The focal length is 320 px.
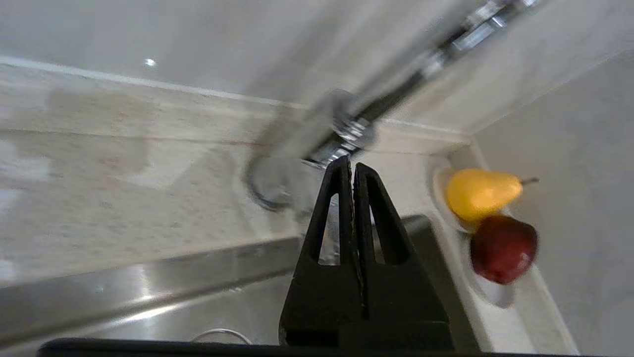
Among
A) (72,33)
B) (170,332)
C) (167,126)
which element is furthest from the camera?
(170,332)

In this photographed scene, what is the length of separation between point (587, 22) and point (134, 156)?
1.497 ft

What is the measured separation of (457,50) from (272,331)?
42.4 cm

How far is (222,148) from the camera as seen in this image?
0.940ft

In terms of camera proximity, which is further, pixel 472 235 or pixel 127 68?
pixel 472 235

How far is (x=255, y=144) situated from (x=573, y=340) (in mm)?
515

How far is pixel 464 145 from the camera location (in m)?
0.557

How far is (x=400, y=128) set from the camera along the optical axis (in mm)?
437

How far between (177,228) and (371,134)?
6.19 inches

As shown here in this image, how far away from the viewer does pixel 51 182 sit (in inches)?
7.82

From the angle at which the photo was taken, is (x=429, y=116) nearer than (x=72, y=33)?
No

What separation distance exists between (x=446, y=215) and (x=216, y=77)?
0.377 m

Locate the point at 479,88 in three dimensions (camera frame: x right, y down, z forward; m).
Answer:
(0.203, -0.119, 0.406)

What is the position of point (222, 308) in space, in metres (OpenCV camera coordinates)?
(-0.130, 0.169, 0.431)

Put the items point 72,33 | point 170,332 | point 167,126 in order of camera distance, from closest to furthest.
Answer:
point 72,33 < point 167,126 < point 170,332

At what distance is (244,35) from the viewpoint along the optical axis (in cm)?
22.6

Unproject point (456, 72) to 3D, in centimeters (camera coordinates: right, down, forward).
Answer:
(15.2, -12.1, 35.4)

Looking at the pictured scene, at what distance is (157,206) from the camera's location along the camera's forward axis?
23.2 cm

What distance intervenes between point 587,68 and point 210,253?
0.532 m

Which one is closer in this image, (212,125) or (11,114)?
(11,114)

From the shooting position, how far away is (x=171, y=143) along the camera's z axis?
25.9cm

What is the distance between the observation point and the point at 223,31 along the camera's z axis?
217 mm

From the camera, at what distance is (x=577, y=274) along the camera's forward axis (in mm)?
450
